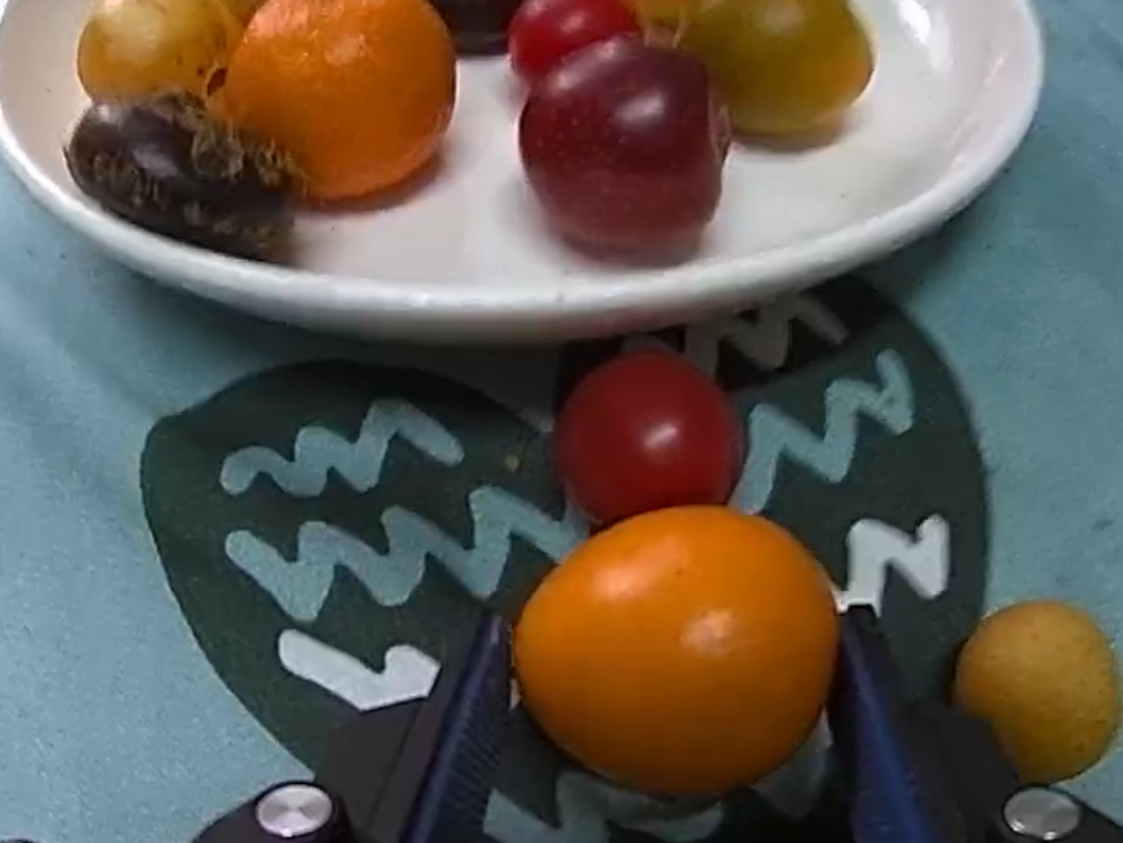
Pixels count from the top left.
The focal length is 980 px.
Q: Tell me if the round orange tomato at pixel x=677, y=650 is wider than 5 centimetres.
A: No.
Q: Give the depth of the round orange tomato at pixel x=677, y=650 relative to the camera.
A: 10.4 centimetres.
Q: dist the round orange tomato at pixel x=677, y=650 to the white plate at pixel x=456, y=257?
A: 10.1 centimetres.
